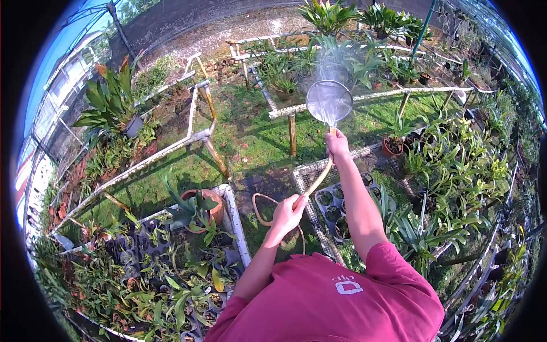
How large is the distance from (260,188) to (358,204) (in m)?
1.311

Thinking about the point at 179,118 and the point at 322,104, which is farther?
the point at 179,118

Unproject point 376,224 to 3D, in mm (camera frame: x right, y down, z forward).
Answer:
(234, 124, 384)

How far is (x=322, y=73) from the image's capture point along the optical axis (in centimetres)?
130.3

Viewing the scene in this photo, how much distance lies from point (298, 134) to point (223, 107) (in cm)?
115.5

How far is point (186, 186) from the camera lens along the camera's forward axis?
5.672 ft

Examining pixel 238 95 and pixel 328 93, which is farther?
pixel 238 95

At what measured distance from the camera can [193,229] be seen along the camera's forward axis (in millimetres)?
763

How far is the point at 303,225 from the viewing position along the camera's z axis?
1.480 m

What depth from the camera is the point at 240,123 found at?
6.764ft

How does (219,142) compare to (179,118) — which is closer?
(219,142)

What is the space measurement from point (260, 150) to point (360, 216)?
1.559 meters

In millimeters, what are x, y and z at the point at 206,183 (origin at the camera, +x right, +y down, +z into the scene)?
(-797, 89, 1687)

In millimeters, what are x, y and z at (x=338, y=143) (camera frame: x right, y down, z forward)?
(169, -97, 521)

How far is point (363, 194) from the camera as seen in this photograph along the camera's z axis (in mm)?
435

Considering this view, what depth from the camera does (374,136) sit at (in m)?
1.866

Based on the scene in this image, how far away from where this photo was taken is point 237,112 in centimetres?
214.4

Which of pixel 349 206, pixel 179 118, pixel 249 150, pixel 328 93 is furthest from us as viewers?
pixel 179 118

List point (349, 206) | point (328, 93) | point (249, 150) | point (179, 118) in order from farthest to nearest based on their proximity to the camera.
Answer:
point (179, 118) > point (249, 150) > point (328, 93) > point (349, 206)

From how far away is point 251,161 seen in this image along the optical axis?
1796mm

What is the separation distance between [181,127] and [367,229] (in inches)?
100.78

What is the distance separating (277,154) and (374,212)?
1.520m

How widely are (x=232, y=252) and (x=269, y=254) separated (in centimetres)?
43.6
